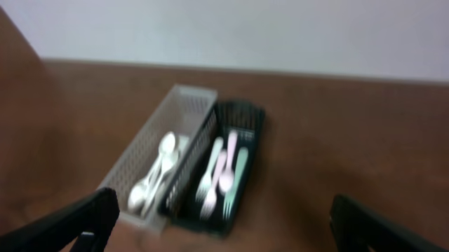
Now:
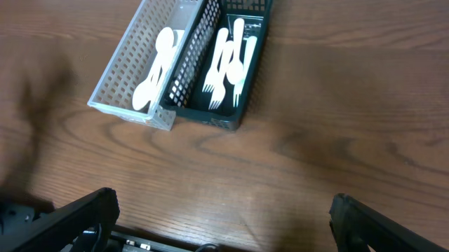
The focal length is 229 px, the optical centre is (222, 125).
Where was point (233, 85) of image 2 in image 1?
[224, 193]
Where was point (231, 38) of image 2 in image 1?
[226, 148]
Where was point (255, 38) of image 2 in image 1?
[246, 149]
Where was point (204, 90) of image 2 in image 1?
[196, 199]
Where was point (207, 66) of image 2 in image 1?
[201, 174]
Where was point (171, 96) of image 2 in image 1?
[167, 202]
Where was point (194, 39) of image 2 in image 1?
[194, 151]
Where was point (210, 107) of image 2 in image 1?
[201, 216]
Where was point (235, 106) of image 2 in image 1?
[224, 215]
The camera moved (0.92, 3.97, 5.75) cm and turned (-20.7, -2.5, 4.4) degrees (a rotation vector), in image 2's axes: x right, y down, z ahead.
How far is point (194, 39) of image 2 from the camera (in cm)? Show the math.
Match in image 1: (194, 151)
Lens distortion: small
Corrected for the turn = (194, 151) rotated by (20.7, 2.5, -4.4) degrees = (203, 69)
Parallax in y = 69 − 39 = 30 px
Pixels from centre = 69 − 125 = -56 px
Depth = (focal length × move down − pixels from centre × move ahead) / parallax = (229 × 3.97 − (-56) × 5.75) / 30 = (909.13 − (-322)) / 30 = 1231.13 / 30 = 41.0 cm
